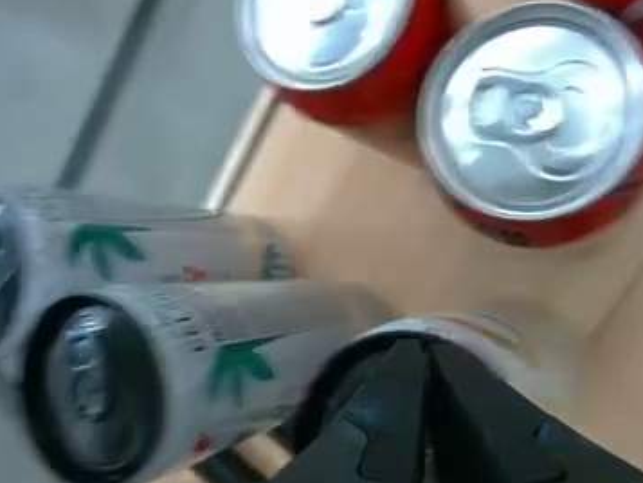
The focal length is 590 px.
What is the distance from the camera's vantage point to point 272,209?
0.318m

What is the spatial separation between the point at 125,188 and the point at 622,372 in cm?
147.1

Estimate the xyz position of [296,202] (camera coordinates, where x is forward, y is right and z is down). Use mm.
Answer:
(312, -12, -20)

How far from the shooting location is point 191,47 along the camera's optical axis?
4.864ft

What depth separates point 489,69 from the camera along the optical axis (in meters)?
0.145

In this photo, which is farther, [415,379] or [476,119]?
[476,119]

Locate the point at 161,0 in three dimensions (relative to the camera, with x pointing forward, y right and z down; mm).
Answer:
(1532, -400, -605)

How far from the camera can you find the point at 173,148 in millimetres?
1503

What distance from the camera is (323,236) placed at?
11.96 inches

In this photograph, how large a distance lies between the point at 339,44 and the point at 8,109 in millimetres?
1898

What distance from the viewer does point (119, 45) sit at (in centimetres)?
159.5

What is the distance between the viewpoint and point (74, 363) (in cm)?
16.3

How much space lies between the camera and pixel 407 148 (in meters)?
0.218

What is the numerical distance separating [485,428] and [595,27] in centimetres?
10.7

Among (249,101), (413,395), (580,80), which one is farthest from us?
(249,101)

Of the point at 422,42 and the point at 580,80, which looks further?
the point at 422,42

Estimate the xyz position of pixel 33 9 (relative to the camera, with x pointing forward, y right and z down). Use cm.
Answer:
(175.2, -81.3, -65.6)

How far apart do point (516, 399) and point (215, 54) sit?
147.7 cm

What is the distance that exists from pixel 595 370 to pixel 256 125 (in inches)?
9.13

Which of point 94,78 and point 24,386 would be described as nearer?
point 24,386

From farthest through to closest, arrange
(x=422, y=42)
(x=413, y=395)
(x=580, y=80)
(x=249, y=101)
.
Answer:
(x=249, y=101)
(x=422, y=42)
(x=580, y=80)
(x=413, y=395)

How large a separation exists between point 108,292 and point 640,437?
0.826 ft

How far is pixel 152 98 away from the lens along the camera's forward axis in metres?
1.538
